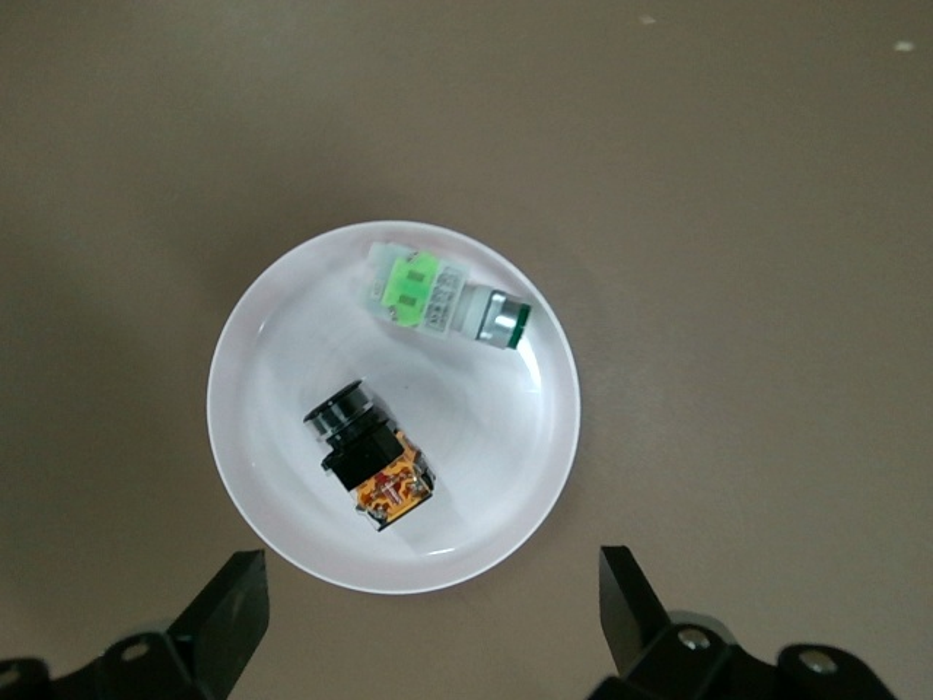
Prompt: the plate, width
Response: The estimated width of the plate is 185 mm.

